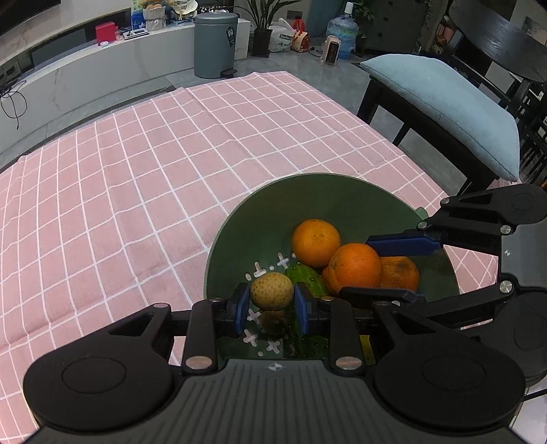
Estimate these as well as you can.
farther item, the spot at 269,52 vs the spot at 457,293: The spot at 269,52
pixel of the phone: Not in view
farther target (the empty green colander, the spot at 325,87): Not in this picture
